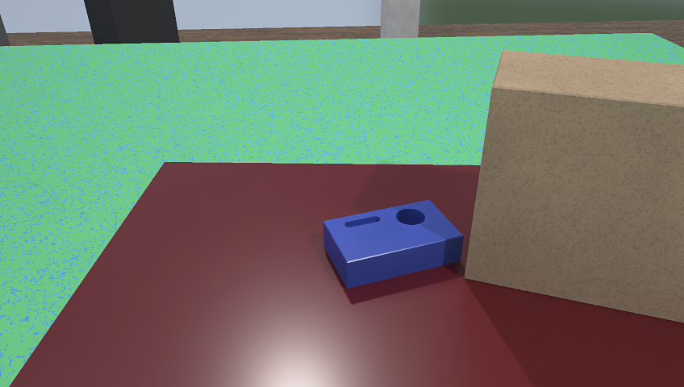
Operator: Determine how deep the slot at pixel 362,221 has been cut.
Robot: 0.4 centimetres
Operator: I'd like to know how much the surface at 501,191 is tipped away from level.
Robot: 90°
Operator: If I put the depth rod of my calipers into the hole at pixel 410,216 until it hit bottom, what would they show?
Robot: 0.9 centimetres
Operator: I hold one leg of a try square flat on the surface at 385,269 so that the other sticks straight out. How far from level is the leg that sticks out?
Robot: 0°
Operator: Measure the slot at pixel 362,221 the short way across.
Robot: 0.6 centimetres
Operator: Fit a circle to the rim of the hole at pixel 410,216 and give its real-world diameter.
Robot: 1.9 centimetres
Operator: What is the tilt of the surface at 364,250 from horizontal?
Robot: 0°
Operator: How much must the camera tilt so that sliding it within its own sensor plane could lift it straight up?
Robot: 31°
